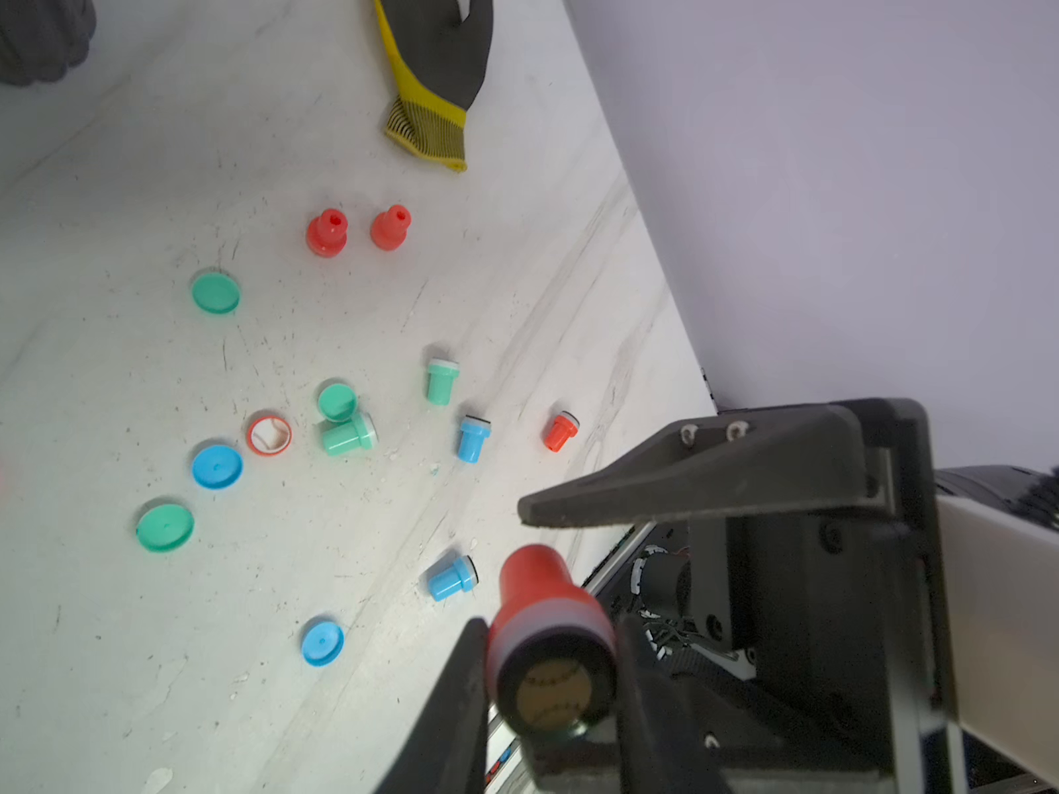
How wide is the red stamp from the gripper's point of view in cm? 2.4
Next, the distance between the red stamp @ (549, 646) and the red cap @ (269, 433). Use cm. 29.5
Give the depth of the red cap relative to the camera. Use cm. 30.3
